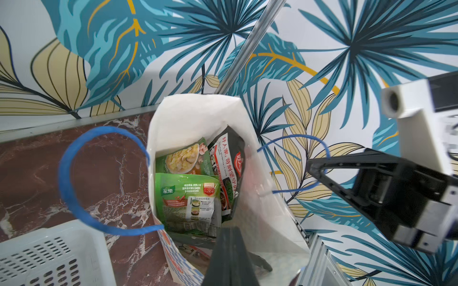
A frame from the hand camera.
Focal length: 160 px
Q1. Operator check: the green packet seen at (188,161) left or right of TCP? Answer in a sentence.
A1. The green packet seen at (188,161) lies to the gripper's left.

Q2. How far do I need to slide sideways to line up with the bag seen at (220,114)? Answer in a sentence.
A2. The off-center distance of the bag seen at (220,114) from the gripper centerline is 0.7 in to the left.

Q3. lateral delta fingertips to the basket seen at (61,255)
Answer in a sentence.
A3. The left/right displacement of the basket seen at (61,255) relative to the tool tip is 11.9 in to the left.

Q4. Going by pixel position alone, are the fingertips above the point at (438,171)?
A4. No.

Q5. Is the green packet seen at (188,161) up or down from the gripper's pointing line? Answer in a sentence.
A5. In the end effector's frame, pointing straight at the green packet seen at (188,161) requires the gripper to move down.

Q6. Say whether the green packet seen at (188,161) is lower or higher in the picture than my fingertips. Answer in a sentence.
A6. The green packet seen at (188,161) is higher in the picture.

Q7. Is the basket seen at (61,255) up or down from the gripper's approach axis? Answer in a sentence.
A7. In the tool frame, pointing straight at the basket seen at (61,255) requires the gripper to move down.

